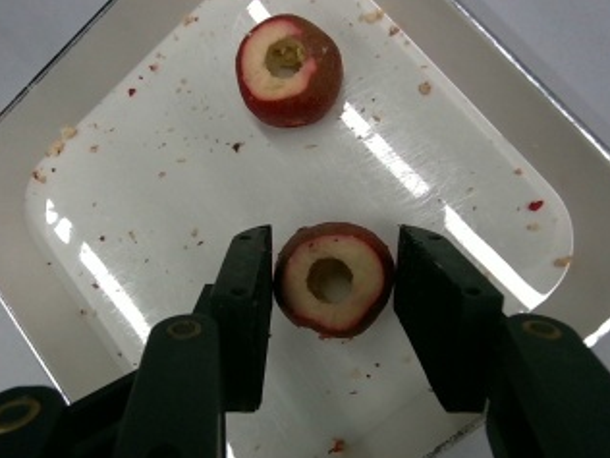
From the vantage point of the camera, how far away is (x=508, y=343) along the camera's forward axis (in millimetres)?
64

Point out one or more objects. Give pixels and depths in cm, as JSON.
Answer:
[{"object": "cored red slice", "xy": [334, 279], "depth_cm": 8.8}, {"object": "shallow metal tray", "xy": [6, 180], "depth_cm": 13.6}]

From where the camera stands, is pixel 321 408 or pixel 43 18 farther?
pixel 43 18

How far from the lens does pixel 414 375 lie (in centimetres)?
11.7

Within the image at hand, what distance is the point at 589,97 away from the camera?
11.4 cm

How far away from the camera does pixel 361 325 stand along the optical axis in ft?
0.282

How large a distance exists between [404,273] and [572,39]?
0.273ft

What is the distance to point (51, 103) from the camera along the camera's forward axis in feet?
0.428

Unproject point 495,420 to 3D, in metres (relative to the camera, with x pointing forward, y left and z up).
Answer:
(0.067, -0.030, -0.030)

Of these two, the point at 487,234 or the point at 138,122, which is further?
the point at 138,122

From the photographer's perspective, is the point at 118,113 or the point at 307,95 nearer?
the point at 307,95

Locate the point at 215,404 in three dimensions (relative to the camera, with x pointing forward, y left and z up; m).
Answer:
(0.051, 0.011, -0.022)

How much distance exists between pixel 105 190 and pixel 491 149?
0.391 feet

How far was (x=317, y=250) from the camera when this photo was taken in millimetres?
85

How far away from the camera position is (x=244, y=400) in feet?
0.236

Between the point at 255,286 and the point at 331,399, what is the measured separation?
0.205 ft

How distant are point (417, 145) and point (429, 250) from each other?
4.6cm

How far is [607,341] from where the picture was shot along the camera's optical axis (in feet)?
0.366
